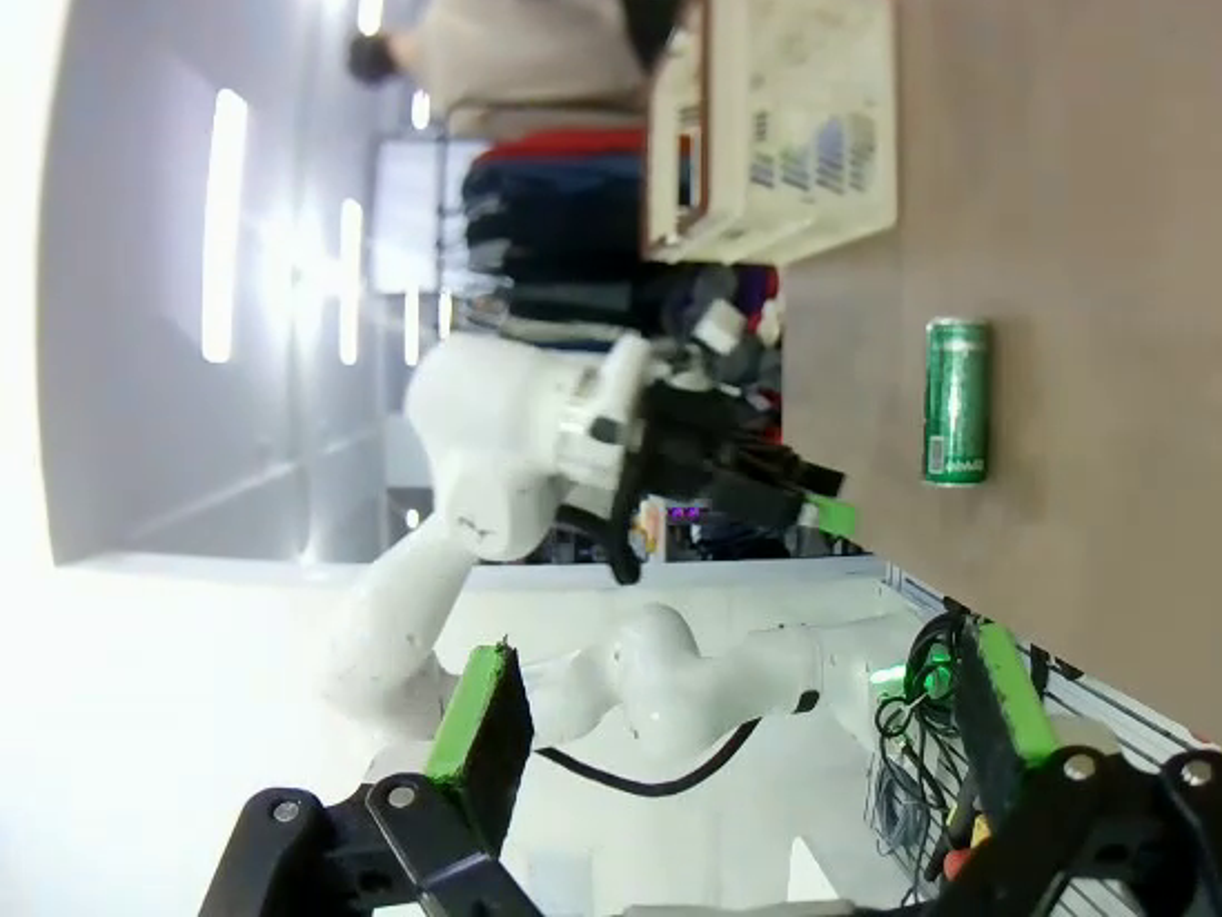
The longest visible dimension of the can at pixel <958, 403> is 12.7 centimetres.
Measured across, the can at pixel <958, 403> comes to 5.1 centimetres.
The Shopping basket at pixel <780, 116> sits 73.1 centimetres from the camera.
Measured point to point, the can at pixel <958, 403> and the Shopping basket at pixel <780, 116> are 32.3 centimetres apart.
